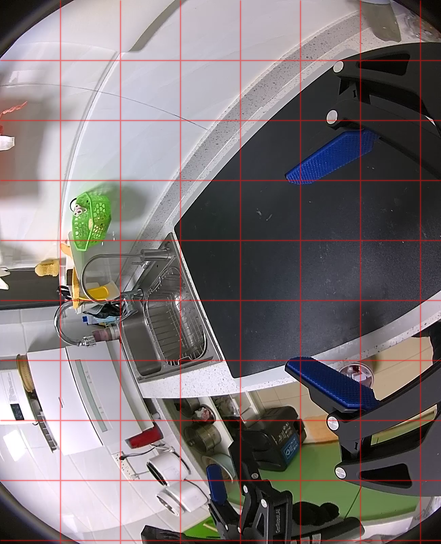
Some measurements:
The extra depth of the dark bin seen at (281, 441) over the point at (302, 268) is 62.7 cm.
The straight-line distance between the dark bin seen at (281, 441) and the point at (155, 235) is 137.9 cm.
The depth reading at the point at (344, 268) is 29.4 cm.
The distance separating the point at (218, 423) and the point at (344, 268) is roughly 134.6 cm.
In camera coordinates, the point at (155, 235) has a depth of 66.2 cm.
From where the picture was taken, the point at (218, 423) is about 112.5 cm away.
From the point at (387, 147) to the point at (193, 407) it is 156.8 cm.
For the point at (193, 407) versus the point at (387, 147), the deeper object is the point at (193, 407).
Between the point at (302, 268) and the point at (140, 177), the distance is 41.9 cm.
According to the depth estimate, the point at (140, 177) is 43.9 cm from the camera.
